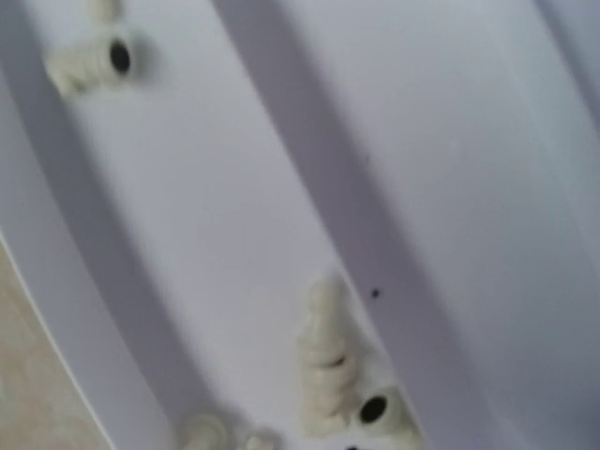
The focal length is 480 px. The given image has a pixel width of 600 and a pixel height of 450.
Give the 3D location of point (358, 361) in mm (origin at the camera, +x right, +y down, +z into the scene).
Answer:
(21, 44, 152)

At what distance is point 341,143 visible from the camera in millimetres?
150

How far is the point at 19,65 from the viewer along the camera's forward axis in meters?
0.152

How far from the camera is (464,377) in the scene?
15.4 centimetres

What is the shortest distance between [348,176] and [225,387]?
8.1 cm

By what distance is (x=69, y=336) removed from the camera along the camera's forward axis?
0.159 m

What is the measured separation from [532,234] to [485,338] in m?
0.038

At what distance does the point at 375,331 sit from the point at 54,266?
0.113 m

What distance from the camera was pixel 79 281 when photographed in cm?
15.8

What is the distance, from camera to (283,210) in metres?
0.152

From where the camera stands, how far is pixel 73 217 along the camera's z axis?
15.3cm

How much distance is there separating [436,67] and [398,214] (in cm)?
5.0

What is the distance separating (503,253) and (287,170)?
0.077m

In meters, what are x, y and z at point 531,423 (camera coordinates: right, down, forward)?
(0.085, 0.071, 0.155)

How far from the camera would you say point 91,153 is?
15.3cm

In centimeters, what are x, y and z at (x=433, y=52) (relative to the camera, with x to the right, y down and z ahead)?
(4.5, -5.7, 14.8)

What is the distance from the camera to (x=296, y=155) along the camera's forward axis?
15.1cm

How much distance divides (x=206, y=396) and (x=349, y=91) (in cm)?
11.2
